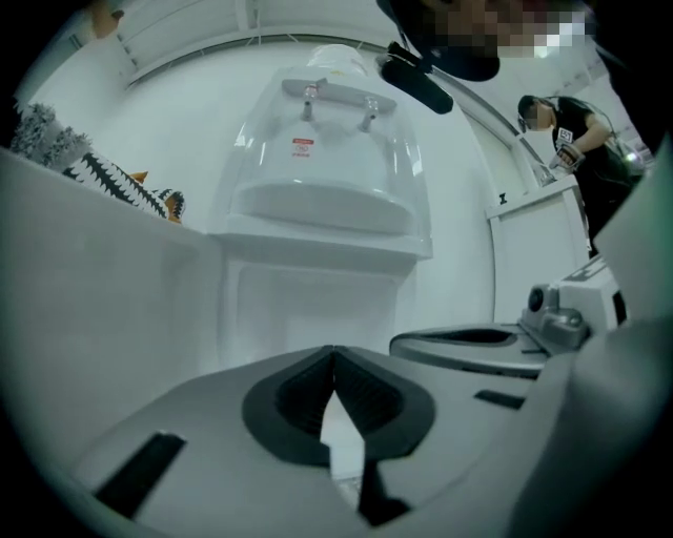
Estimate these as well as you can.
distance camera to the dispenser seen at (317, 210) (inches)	6.1
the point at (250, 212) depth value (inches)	6.0
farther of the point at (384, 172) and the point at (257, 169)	point at (384, 172)
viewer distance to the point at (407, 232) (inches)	7.3
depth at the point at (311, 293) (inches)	14.1
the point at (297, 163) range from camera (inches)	8.1
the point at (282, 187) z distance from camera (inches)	5.5
